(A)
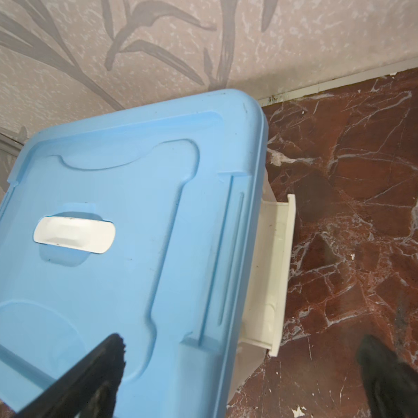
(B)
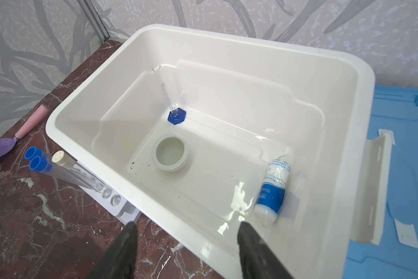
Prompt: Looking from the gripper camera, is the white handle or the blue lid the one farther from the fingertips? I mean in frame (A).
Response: white handle

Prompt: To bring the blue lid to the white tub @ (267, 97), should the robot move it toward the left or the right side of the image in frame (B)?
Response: right

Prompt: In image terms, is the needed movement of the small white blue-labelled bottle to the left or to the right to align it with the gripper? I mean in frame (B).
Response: left

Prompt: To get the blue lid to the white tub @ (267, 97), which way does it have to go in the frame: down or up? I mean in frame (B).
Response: up

